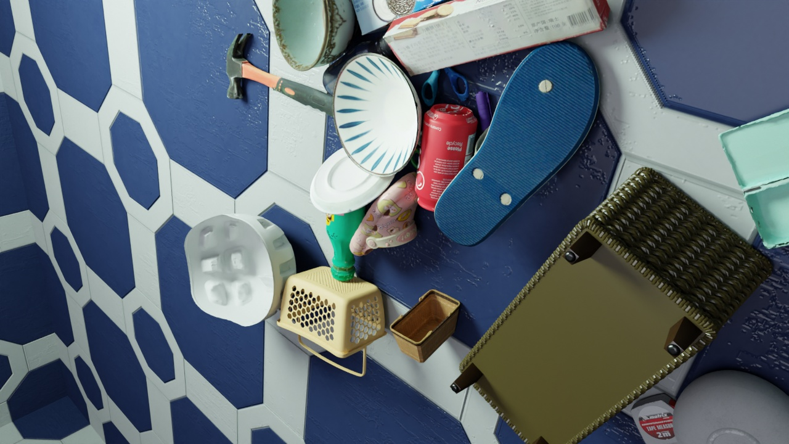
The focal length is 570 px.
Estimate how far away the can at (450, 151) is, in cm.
80.5
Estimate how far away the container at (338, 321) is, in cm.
105.8
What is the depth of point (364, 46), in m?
0.84
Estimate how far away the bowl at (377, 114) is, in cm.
83.8
